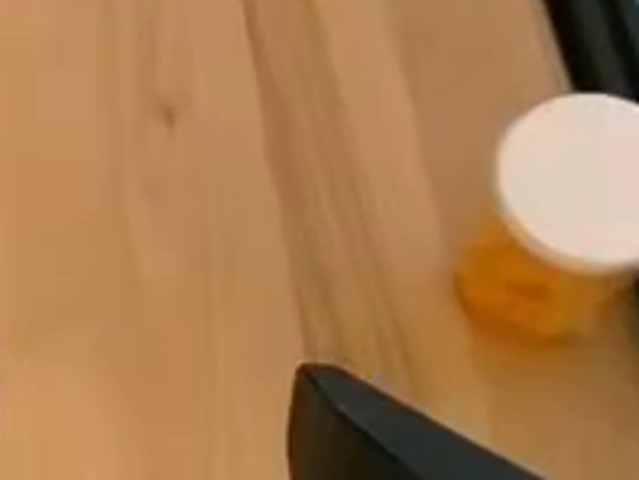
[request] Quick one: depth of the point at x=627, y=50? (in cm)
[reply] 37.3 centimeters.
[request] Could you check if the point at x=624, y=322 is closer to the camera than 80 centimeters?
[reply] yes
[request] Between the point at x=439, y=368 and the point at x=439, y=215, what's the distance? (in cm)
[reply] Looks like 4.9 centimeters.
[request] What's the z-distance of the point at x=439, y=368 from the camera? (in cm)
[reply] The point at x=439, y=368 sits about 31.8 centimeters away.
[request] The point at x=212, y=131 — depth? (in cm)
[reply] Somewhere near 34.4 centimeters.
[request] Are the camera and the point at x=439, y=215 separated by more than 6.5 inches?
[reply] yes
